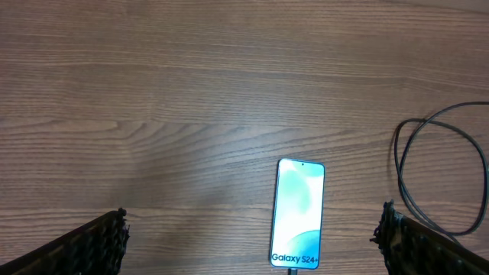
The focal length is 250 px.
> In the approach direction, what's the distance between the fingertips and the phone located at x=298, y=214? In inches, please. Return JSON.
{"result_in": 8.5}
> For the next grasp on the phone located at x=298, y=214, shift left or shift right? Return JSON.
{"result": "right"}
